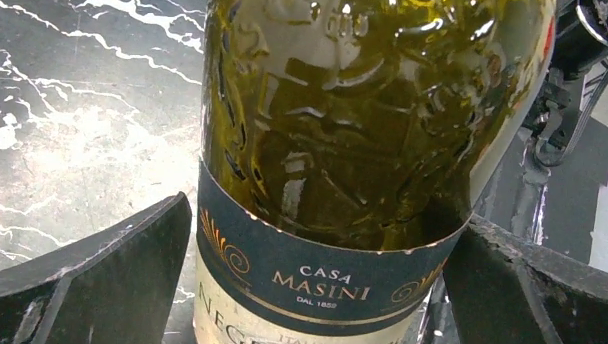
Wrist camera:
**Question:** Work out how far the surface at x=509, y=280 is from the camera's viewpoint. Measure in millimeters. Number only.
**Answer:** 92

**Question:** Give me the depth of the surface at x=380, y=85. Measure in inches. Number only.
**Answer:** 2.8

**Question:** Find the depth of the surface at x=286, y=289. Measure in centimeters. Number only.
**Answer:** 9.8

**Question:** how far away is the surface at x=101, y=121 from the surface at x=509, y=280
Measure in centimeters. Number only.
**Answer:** 28.9

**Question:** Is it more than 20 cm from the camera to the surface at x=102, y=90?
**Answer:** yes

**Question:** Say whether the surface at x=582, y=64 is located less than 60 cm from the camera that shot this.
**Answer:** yes

